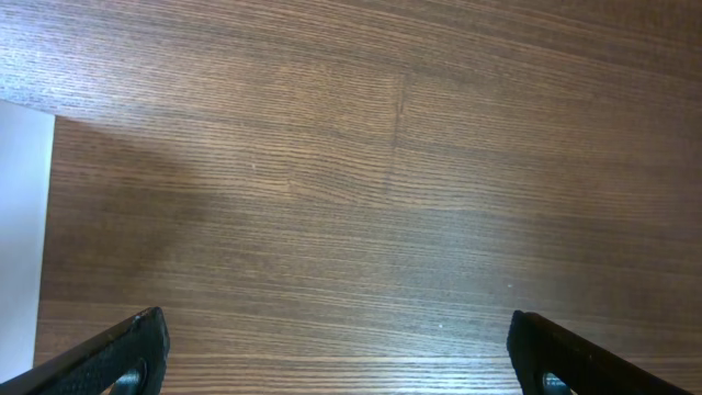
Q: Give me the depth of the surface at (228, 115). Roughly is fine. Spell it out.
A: Two hundred fifty-five millimetres.
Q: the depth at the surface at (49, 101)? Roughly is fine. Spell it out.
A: Two hundred thirty-six millimetres.
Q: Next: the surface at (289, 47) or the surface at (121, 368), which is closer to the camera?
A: The surface at (121, 368).
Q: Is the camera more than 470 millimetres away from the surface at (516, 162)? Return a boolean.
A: False
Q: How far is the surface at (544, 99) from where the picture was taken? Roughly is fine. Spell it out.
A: Two hundred ninety-six millimetres.
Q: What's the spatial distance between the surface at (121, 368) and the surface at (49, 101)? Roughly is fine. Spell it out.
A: Two hundred forty-two millimetres.
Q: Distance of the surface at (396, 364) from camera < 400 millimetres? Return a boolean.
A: True
